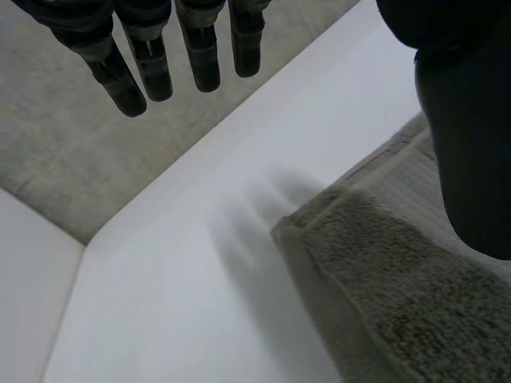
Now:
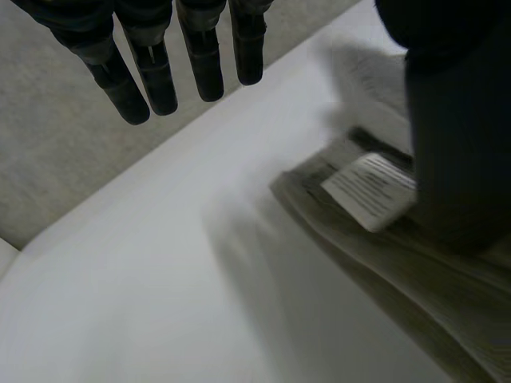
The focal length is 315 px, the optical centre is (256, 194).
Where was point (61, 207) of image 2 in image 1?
[124, 194]
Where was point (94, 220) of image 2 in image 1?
[180, 198]
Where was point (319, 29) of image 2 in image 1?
out of view
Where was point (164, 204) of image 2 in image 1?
[287, 161]
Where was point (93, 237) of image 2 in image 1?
[192, 213]
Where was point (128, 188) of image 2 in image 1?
[211, 161]
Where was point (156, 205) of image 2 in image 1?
[274, 165]
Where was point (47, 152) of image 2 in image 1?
[108, 133]
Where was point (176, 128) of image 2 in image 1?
[242, 97]
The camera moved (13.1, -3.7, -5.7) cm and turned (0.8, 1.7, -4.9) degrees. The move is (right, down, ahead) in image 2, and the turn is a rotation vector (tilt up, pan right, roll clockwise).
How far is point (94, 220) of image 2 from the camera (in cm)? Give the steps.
Same point in image 1: (180, 198)
Lens distortion: small
With the camera's turn undone = (180, 198) rotated by (-0.8, -1.7, 4.9) degrees = (170, 195)
Parallax in x = 170 - 94 = 76 px
Pixels from centre = 170 - 256 = -86 px
Depth = (focal length · move right - pixels from centre · move ahead) / parallax = (315 · 13.1 - (-86) · (-5.7)) / 76 = (4126.5 - 490.2) / 76 = 3636.3 / 76 = 47.8 cm
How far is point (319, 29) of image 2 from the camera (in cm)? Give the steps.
Same point in image 1: out of view, so can't triangulate
Depth ≈ 63.1 cm
